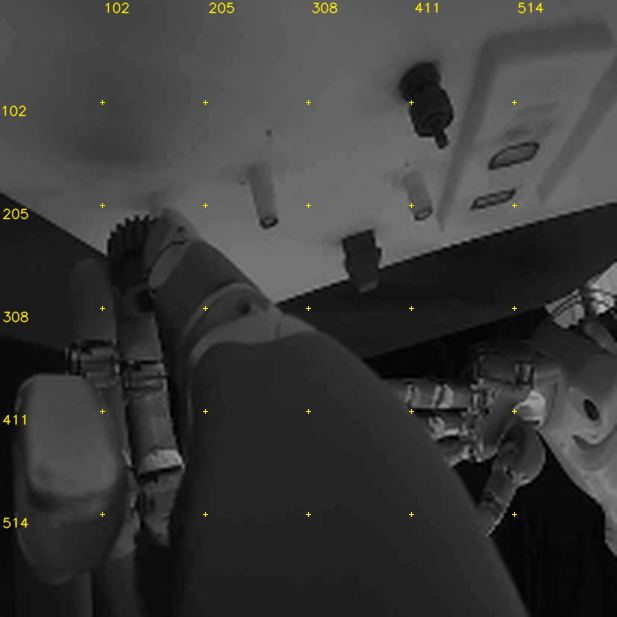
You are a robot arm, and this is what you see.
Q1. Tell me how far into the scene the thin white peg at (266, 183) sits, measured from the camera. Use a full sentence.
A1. As far as I can tell, the thin white peg at (266, 183) is 6.1 inches from the camera.

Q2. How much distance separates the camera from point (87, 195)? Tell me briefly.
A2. The z-distance from the camera to point (87, 195) is 5.2 inches.

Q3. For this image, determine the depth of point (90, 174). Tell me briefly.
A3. In camera coordinates, point (90, 174) has a depth of 4.9 inches.

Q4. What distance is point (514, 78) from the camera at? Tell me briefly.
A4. Point (514, 78) lies at roughly 5.2 inches from the camera.

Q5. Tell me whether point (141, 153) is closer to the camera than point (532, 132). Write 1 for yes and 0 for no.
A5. 1

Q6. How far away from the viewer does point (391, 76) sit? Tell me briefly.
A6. Along the camera's viewing axis, point (391, 76) is 5.2 inches out.

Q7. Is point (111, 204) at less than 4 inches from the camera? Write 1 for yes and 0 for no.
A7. 0

